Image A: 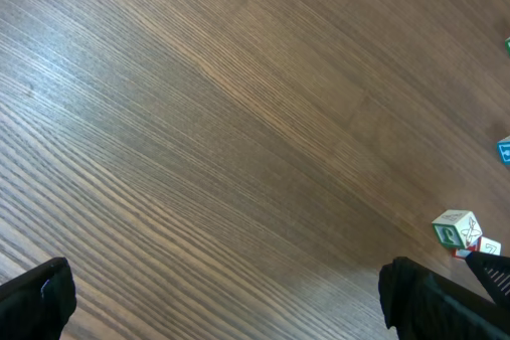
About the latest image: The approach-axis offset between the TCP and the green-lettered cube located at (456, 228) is 8 inches.
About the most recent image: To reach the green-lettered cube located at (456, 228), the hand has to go right.
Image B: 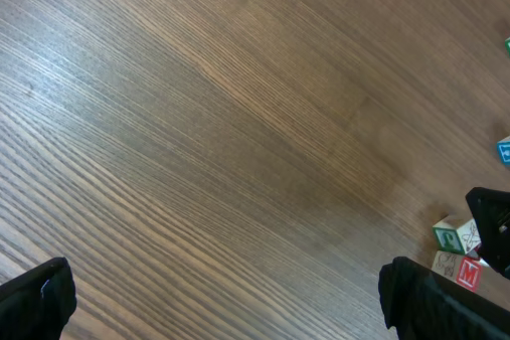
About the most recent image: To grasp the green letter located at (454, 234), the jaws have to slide right.
